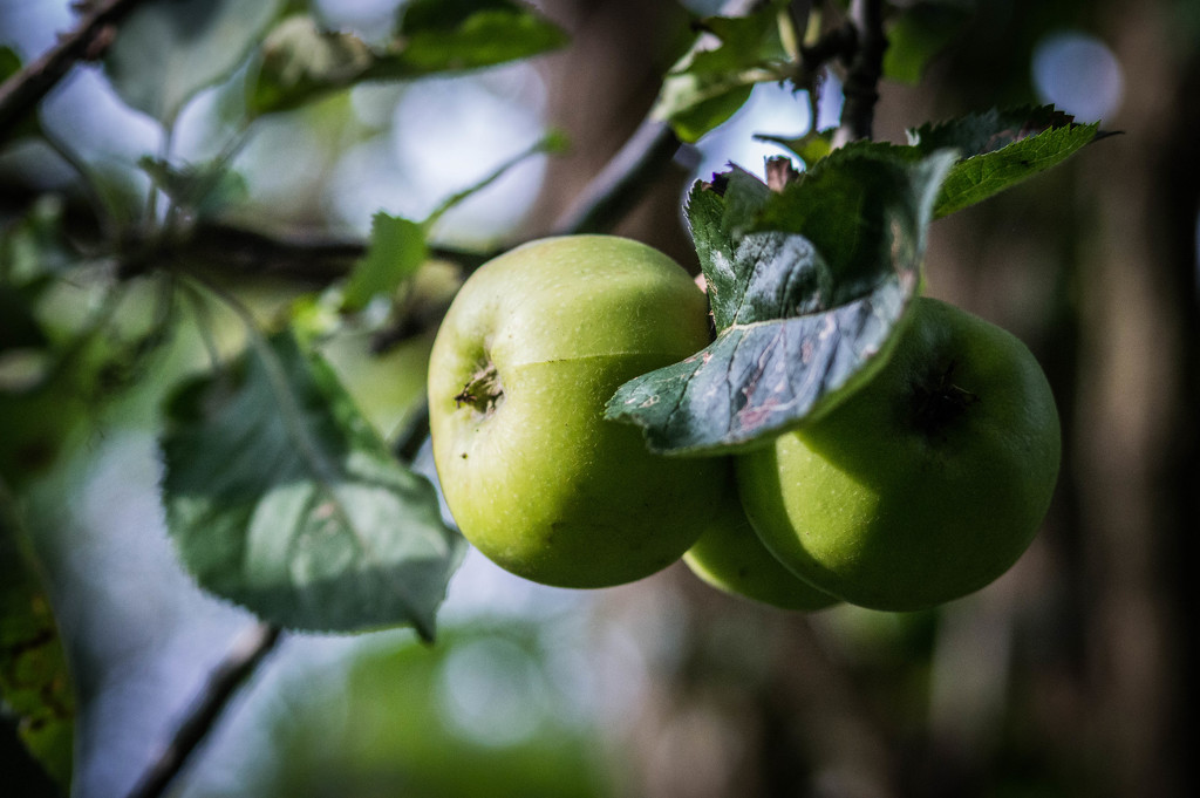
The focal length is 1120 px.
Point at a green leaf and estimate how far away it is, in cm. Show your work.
Position in the image: (791, 299)
Edges: (661, 450), (938, 152)
Apparent size = sqrt((938 - 661)^2 + (450 - 152)^2) = 407 px
Physical size: about 7.0 cm
Depth = focal length * physical size / apparent size = 1120 * 7.0 / 407 = 19.3 cm
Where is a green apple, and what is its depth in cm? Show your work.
Position in the image: (553, 413)
Edges: (556, 238), (580, 586)
Apparent size = sqrt((580 - 556)^2 + (586 - 238)^2) = 349 px
Physical size: about 7.4 cm
Depth = focal length * physical size / apparent size = 1120 * 7.4 / 349 = 23.7 cm
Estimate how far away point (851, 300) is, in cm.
19.1
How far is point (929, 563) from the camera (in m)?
0.227
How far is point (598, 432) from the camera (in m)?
0.228
